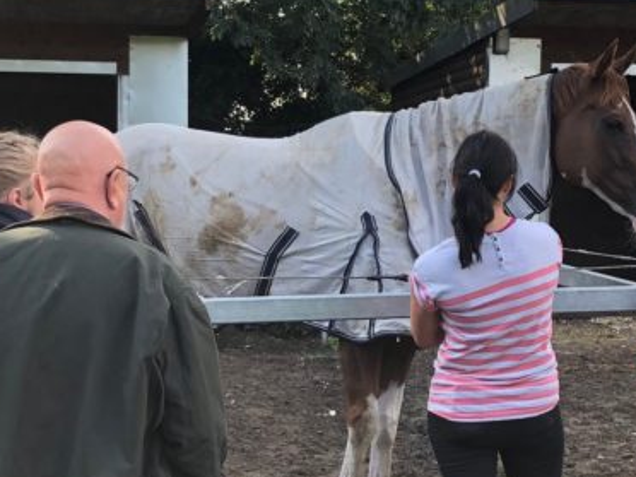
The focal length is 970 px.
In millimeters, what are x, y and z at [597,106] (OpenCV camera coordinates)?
(1147, -540, 3924)

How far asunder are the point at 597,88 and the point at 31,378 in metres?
2.89

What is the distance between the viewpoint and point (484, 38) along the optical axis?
10235 mm

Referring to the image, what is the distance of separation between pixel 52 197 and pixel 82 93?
12032 millimetres

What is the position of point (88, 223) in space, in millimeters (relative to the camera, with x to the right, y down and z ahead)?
(-434, -29, 1863)

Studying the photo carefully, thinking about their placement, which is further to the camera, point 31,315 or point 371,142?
point 371,142

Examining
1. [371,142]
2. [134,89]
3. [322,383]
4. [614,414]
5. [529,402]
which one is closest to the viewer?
[529,402]

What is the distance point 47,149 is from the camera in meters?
1.93

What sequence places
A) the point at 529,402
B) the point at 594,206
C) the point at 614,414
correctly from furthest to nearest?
1. the point at 594,206
2. the point at 614,414
3. the point at 529,402

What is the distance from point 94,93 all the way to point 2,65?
393 centimetres

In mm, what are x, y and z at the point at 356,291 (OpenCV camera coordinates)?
(154, 211, 3848)

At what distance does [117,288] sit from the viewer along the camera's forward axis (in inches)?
70.6

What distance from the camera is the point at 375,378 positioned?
158 inches

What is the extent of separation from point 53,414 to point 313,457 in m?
4.16

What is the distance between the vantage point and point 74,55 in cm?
956

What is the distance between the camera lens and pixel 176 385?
1.81 metres

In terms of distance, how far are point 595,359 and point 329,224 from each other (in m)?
5.59

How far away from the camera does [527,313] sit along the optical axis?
2.60 meters

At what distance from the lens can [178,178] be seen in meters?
4.30

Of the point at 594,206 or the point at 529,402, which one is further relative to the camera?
the point at 594,206

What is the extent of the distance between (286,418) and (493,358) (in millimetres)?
4295

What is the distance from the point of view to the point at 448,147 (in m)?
3.91

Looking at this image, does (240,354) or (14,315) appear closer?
(14,315)
